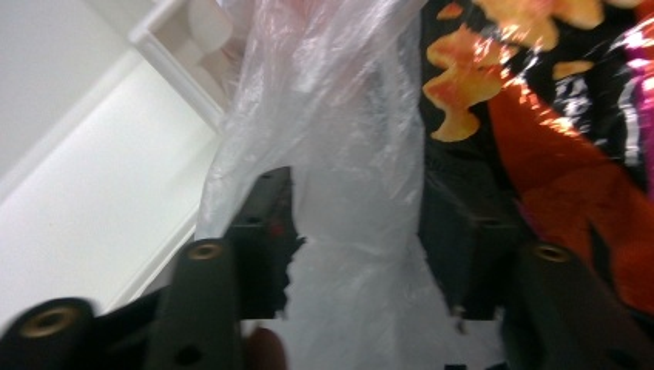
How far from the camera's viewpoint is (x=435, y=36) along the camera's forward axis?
0.090 meters

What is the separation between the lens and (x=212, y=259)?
65 mm

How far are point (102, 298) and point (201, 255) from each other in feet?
0.488

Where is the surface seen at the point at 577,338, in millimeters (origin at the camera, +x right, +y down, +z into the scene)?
(35, 21, 47)

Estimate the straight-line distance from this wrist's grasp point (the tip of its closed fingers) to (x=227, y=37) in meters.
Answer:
0.085

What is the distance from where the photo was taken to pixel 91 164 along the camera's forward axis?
0.225 meters

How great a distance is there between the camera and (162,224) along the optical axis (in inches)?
7.11

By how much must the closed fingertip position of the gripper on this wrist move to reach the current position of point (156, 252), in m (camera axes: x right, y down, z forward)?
(-0.099, 0.027, 0.061)

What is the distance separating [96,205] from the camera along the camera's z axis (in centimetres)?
20.6

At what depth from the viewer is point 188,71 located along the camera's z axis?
12.2 cm

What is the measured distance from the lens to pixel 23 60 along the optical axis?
0.741ft

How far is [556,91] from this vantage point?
73 mm

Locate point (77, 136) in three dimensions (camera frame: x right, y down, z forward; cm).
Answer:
(-18.4, -3.6, 24.5)

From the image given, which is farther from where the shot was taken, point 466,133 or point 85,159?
point 85,159

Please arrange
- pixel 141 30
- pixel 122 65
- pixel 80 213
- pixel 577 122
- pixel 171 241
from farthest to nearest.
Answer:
1. pixel 122 65
2. pixel 80 213
3. pixel 171 241
4. pixel 141 30
5. pixel 577 122

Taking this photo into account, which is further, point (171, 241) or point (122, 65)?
point (122, 65)

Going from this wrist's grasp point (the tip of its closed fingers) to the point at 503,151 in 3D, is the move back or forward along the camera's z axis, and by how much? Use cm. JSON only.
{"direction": "back", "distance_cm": 3.5}

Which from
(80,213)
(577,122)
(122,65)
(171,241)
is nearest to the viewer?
(577,122)

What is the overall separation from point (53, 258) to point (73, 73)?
0.450 ft

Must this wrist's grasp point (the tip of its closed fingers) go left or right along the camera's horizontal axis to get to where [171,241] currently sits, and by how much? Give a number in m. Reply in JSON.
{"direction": "left", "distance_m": 0.090}

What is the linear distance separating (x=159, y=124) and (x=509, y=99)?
0.679 feet

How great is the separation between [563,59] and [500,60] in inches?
0.49

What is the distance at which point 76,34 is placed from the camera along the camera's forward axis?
238mm

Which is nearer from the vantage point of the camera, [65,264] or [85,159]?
[65,264]

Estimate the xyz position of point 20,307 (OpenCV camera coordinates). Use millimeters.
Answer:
(-177, 71, 192)

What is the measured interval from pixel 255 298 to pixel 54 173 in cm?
23.8

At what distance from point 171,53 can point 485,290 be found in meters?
0.121
